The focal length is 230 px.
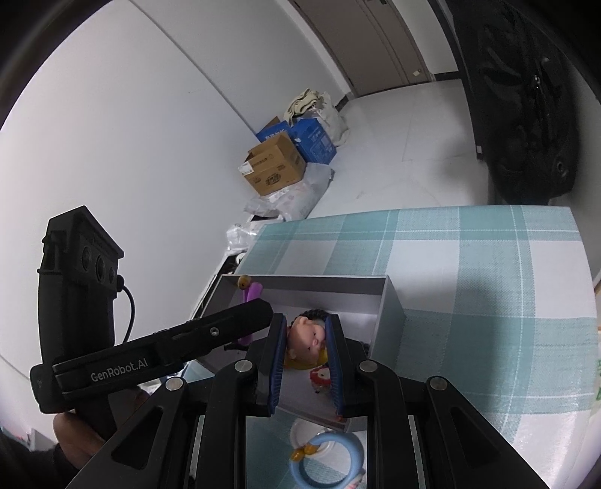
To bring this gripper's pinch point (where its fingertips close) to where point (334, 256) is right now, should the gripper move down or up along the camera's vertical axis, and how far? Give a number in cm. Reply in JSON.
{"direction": "up", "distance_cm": 4.2}

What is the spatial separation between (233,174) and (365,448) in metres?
1.253

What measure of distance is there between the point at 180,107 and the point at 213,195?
0.510 m

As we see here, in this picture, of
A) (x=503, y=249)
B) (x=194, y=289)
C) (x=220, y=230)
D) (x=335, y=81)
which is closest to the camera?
(x=503, y=249)

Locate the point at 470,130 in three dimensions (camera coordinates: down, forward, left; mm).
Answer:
(-686, 846, -865)

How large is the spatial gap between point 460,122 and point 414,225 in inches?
50.37

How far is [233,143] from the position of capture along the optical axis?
110.7cm

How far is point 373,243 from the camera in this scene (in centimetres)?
24.4

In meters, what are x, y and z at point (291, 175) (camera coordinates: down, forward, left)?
(-0.415, 1.068, 0.075)

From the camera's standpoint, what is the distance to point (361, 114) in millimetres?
1601

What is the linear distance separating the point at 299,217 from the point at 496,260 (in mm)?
951

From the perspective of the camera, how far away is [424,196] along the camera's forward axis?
0.798 m

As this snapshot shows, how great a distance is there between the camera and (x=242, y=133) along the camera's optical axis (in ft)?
3.743

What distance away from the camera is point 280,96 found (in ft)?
4.345

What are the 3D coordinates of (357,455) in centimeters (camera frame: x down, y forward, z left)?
(13.8, 11.8, -3.6)

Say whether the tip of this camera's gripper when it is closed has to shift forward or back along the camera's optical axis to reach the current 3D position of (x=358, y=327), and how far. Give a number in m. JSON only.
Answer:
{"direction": "forward", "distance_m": 0.065}

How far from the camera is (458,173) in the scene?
757 mm

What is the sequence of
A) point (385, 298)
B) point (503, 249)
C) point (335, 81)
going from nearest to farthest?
point (385, 298)
point (503, 249)
point (335, 81)

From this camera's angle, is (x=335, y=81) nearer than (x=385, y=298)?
No

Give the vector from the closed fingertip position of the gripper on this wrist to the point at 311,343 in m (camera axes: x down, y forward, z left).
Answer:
(0.005, -0.019, -0.001)

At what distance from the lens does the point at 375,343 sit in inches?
4.66

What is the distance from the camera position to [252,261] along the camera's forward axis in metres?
0.343

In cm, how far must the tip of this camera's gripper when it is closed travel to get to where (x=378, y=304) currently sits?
7.1

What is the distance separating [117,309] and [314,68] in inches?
91.10

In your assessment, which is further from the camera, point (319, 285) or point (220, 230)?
point (220, 230)

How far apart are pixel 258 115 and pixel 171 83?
0.599 m
